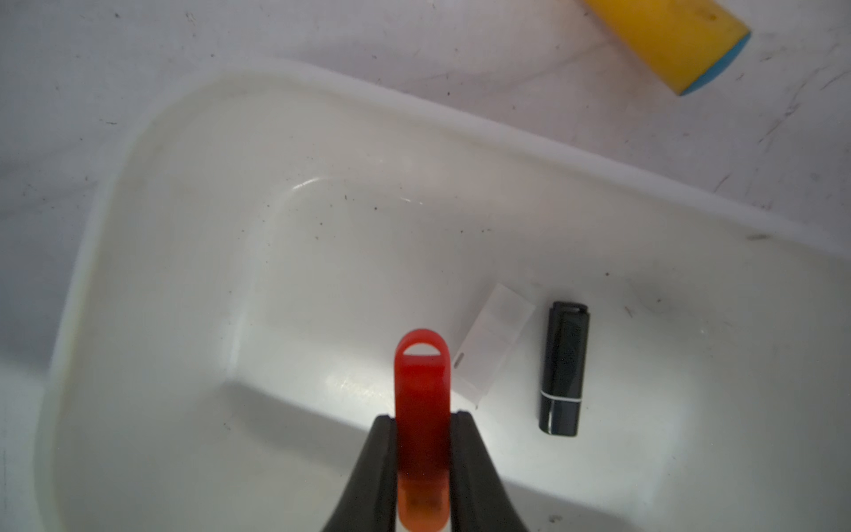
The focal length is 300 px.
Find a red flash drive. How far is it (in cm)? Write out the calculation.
Location: (421, 372)
Endpoints: (397, 430), (448, 430)
Size in the image = 448 - 397 = 51 px
Physical size ≈ 1.5 cm
Depth = focal length * physical size / size in the image = 300 * 1.5 / 51 = 8.8 cm
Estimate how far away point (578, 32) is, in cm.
14.2
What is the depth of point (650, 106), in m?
0.142
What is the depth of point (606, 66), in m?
0.142
